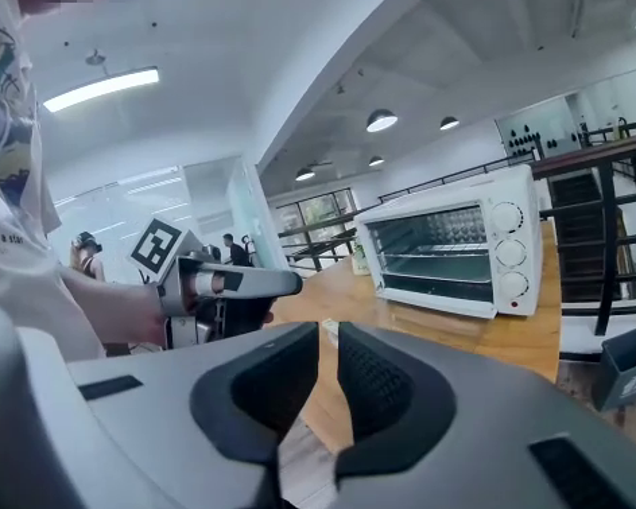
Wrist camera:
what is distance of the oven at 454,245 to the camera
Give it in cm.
about 55.7 cm
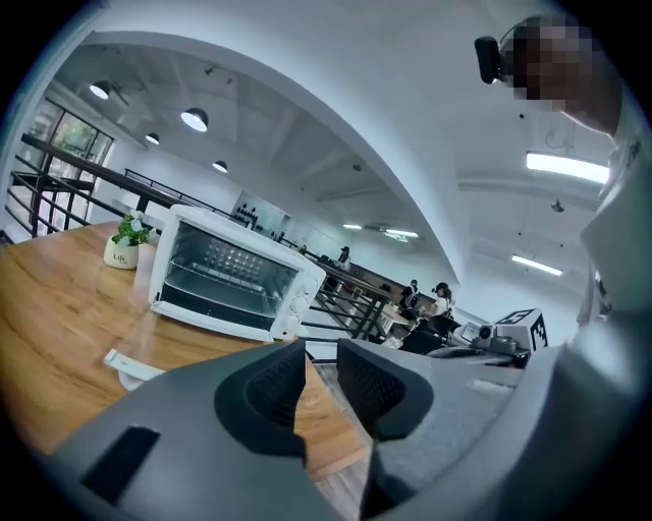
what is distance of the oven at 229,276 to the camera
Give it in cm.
about 51.5 cm
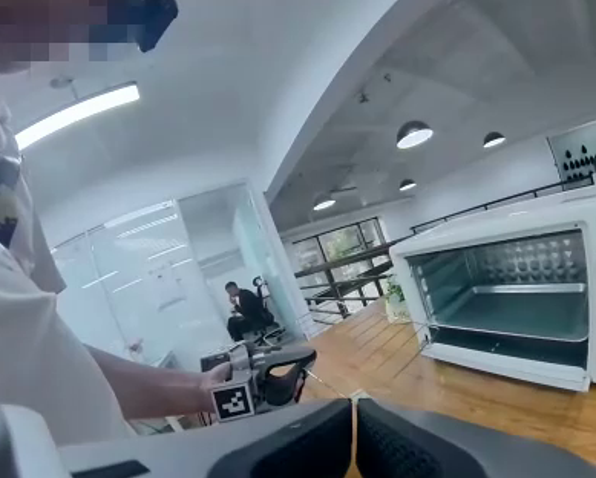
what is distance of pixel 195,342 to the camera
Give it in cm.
about 272.2 cm
